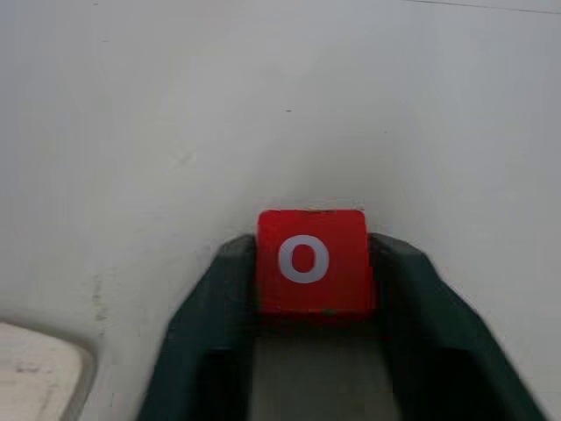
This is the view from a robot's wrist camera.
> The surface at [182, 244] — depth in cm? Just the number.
10.7
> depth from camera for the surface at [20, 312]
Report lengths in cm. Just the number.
9.5
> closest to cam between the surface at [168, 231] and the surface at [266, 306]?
surface at [266, 306]
